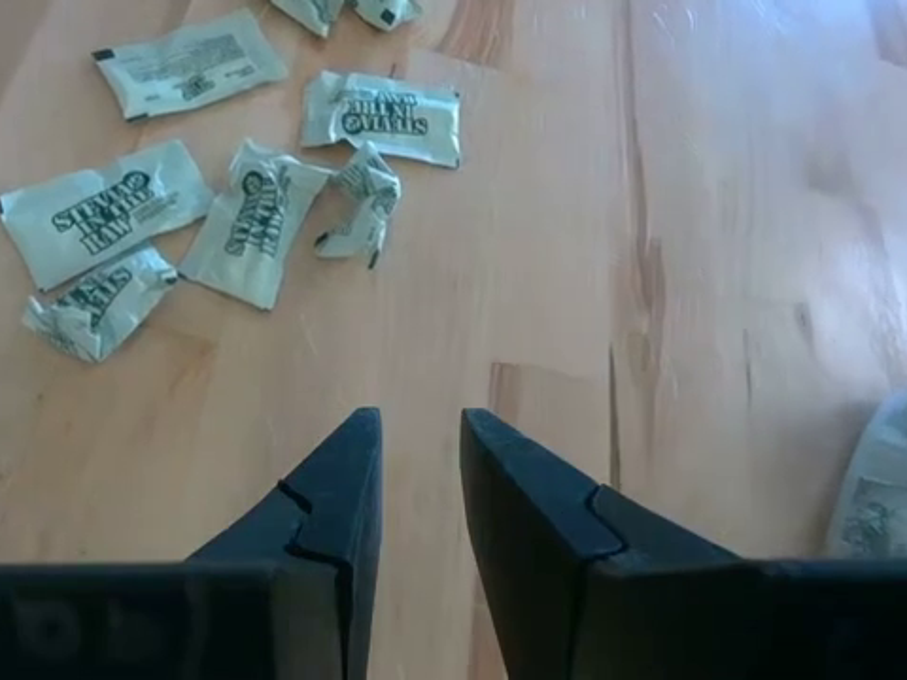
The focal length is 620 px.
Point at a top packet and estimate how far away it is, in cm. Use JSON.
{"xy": [172, 74], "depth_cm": 21.9}
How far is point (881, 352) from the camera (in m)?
0.242
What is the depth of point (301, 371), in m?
0.191
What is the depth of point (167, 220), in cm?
19.8
